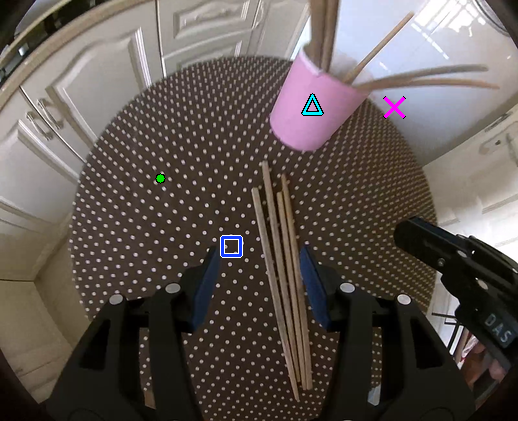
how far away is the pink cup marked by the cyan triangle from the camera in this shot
164 mm
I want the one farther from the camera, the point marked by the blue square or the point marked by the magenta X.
The point marked by the magenta X
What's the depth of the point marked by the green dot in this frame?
186 mm
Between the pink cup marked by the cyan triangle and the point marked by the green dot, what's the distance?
165 mm
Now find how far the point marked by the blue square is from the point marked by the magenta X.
1057 mm
